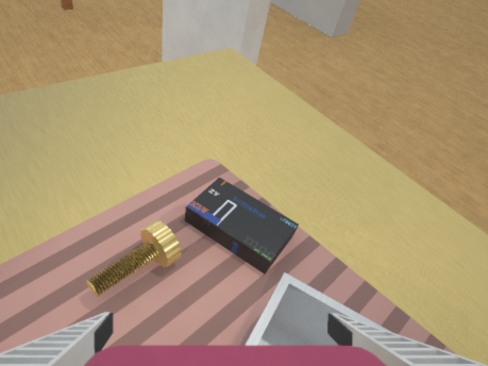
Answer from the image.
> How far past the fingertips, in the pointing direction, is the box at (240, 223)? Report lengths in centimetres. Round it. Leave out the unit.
14
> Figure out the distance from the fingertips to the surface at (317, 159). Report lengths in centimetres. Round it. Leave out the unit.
31
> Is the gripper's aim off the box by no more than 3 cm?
No
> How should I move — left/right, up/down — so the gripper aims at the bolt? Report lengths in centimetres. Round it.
5 left and 2 up
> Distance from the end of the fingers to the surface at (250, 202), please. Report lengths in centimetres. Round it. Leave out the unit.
17
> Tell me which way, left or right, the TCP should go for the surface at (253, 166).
right
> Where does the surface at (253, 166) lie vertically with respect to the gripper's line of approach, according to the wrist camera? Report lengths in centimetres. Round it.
10 up
